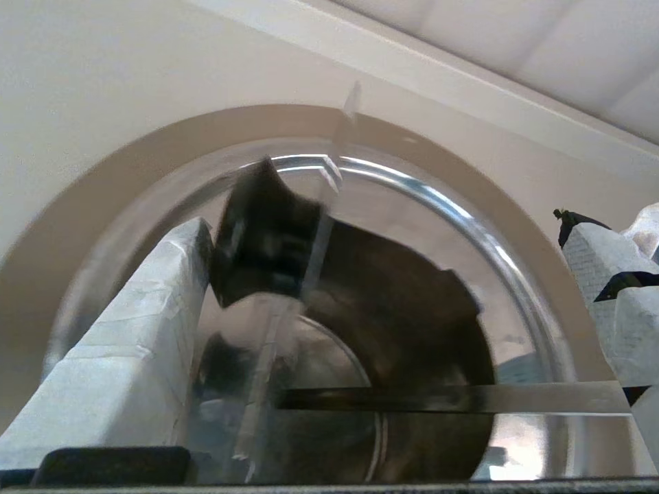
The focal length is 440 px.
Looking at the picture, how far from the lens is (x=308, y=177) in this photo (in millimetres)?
237

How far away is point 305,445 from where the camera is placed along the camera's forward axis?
18.6cm

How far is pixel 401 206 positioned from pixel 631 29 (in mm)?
200

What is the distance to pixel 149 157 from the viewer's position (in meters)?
0.215

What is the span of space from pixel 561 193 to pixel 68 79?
0.996 ft

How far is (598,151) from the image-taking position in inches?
12.14

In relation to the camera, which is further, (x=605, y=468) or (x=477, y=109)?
(x=477, y=109)

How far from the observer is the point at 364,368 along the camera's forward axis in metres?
0.210

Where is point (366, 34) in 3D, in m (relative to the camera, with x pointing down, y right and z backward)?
(-0.127, 0.022, -0.263)

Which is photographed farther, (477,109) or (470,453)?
(477,109)

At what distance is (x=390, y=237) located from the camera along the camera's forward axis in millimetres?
238

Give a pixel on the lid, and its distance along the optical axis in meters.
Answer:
(396, 205), 0.248 meters

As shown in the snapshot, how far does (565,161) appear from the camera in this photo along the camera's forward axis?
12.28 inches

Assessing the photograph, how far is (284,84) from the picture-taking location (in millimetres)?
263

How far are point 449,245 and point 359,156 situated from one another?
0.072 meters

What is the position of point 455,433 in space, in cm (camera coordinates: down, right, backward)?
(8.9, 6.0, -20.7)

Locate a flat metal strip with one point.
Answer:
(532, 398)

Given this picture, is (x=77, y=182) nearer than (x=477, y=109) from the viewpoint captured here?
Yes

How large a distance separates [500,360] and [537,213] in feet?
0.358
